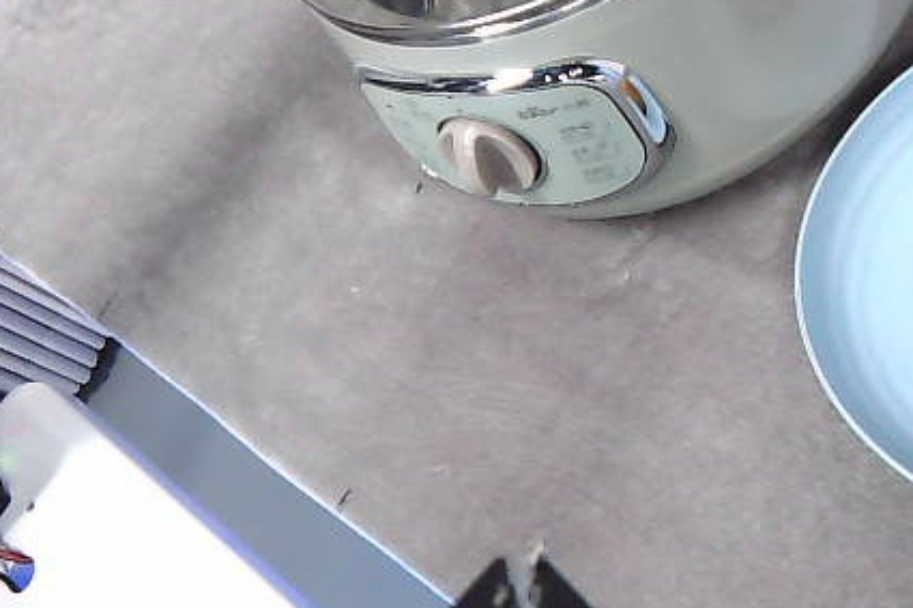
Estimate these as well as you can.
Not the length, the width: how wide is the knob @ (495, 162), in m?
0.039 meters.
